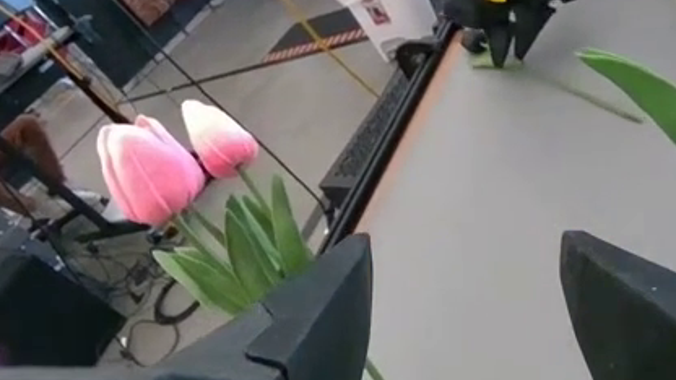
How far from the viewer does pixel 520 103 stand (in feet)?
2.041

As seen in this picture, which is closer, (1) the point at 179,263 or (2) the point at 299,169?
(1) the point at 179,263

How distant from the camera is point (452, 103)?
2.299 ft

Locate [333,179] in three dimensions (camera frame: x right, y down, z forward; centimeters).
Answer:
(-0.5, -2.6, 128.1)

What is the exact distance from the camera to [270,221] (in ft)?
0.924

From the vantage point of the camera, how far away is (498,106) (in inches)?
25.29

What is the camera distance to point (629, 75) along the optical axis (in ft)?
0.506

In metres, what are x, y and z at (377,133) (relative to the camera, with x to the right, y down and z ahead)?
(0.102, -0.139, 1.297)

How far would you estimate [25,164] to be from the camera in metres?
2.658

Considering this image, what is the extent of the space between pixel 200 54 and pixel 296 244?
4.945 m

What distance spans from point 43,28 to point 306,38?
1.663 meters

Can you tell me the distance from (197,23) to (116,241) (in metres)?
3.265

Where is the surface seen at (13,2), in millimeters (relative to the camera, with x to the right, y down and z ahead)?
(-1383, -814, 2444)

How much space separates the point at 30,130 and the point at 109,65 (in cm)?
237.1

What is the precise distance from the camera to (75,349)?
2376mm

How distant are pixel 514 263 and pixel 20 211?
2.817m

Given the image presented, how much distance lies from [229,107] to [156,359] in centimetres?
188.2

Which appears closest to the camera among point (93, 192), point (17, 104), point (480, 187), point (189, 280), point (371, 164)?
point (189, 280)

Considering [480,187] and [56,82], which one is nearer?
[480,187]

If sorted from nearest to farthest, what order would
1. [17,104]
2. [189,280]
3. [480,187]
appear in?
[189,280] < [480,187] < [17,104]

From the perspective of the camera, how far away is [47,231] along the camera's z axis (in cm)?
282.1

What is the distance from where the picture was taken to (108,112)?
2920 mm

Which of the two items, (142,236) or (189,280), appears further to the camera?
(142,236)
